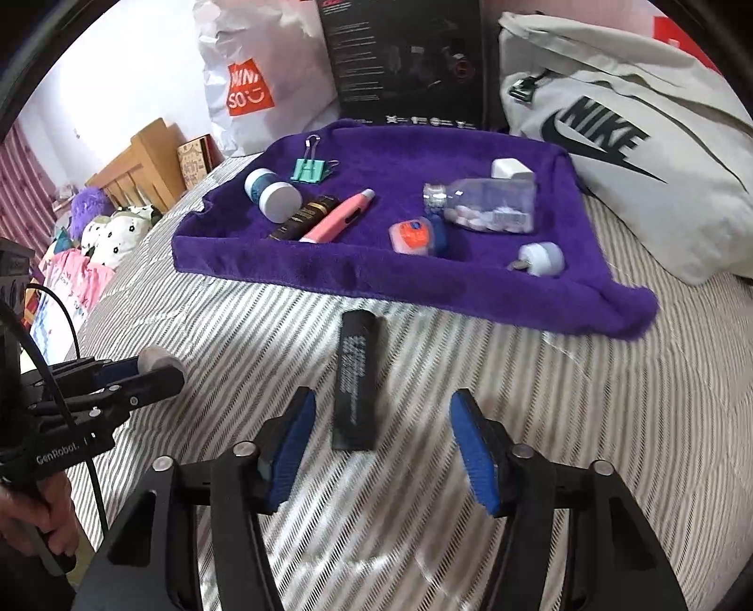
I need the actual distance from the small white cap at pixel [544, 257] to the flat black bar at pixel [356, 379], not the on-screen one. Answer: 12.8 centimetres.
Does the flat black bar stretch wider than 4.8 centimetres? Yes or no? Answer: No.
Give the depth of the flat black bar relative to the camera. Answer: 14.2 centimetres.
